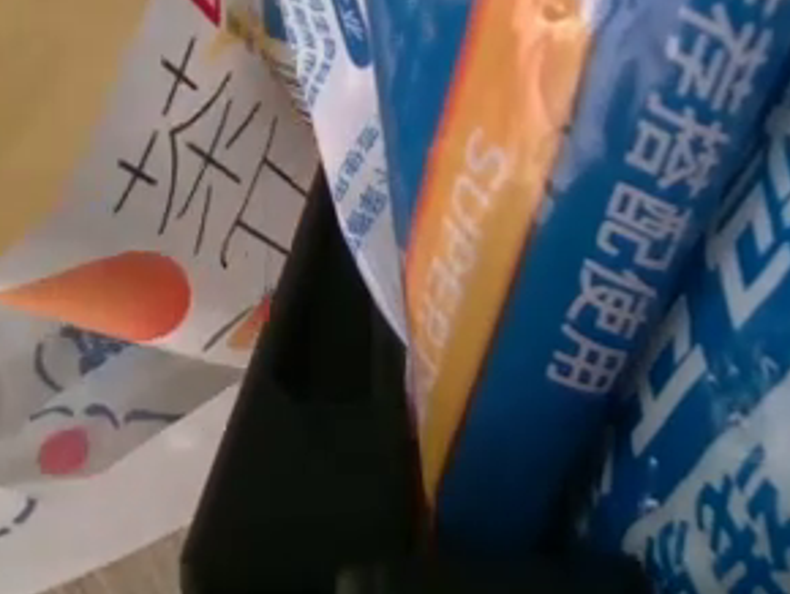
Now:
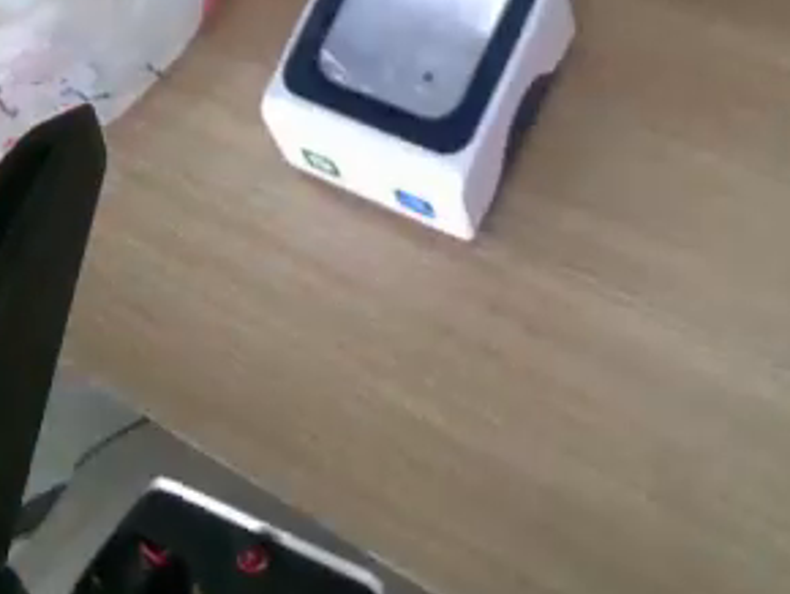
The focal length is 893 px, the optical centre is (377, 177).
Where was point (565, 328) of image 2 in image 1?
out of view
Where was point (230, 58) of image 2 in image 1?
hidden
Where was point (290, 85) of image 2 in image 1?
out of view
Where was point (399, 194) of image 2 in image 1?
out of view
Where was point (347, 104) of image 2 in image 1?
out of view
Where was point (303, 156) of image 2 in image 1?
out of view
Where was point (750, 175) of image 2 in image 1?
out of view
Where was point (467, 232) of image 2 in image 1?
out of view
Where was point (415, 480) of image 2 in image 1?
out of view
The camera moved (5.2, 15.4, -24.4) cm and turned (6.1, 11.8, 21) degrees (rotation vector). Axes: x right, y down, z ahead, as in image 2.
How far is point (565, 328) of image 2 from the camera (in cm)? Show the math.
Match in image 1: out of view, so can't triangulate
Depth ≈ 36.3 cm
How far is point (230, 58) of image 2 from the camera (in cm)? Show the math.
Match in image 1: hidden, so can't triangulate
Depth ≈ 44.1 cm
